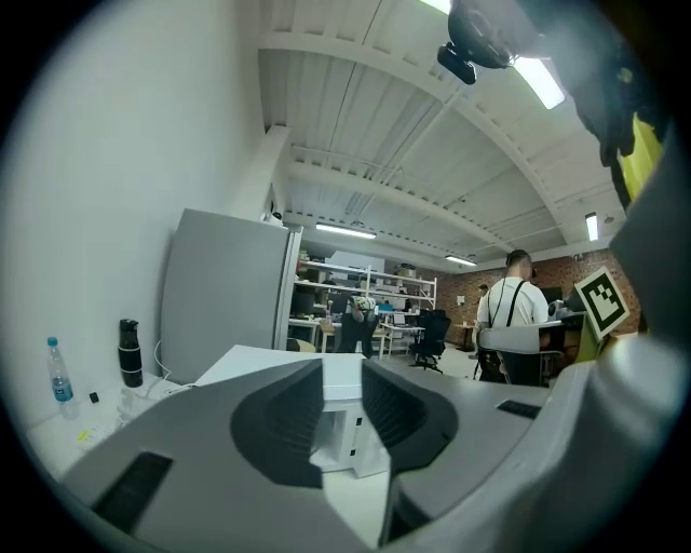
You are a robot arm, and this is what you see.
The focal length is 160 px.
Tell me: the cabinet @ (221, 293) or the point at (340, 185), which is nearer the camera?
Answer:
the cabinet @ (221, 293)
Tell me: the point at (215, 147) or the point at (324, 208), which is nearer the camera?
Answer:
the point at (215, 147)
Tell me: the point at (373, 323) or the point at (351, 412), which is nearer the camera?
Answer:
the point at (351, 412)
how far away is the point at (316, 190) from the camera in this shot
Use m.
Answer:
about 2.61 metres
What is the depth value of the point at (355, 202) in m?
Answer:
about 2.86 metres
In three-dimensional space, how far apart are the point at (340, 185) and the cabinet @ (221, 293) in m?
Answer:
about 2.13 metres
Not the pixel distance, the real one: how far is the point at (324, 208) from the point at (215, 147) in m?
Answer:
about 2.65 metres
